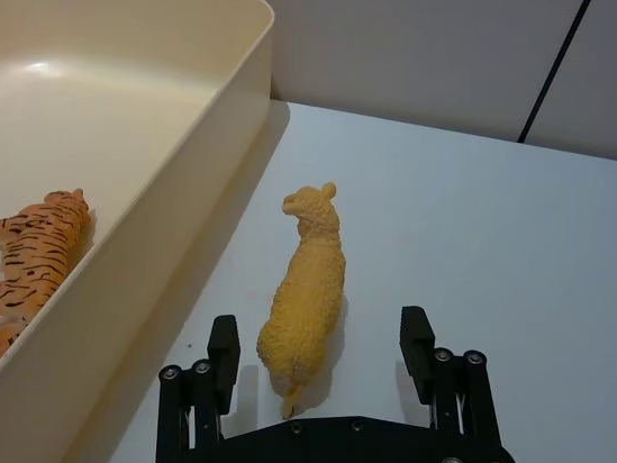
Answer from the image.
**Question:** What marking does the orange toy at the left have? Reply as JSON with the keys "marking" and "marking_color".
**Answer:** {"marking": "stripes", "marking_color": "black"}

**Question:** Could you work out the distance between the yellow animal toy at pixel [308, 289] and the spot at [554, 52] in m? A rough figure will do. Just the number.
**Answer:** 0.23

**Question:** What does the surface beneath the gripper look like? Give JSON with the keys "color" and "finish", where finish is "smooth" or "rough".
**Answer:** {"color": "white", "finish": "smooth"}

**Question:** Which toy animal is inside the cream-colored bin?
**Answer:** The tiger

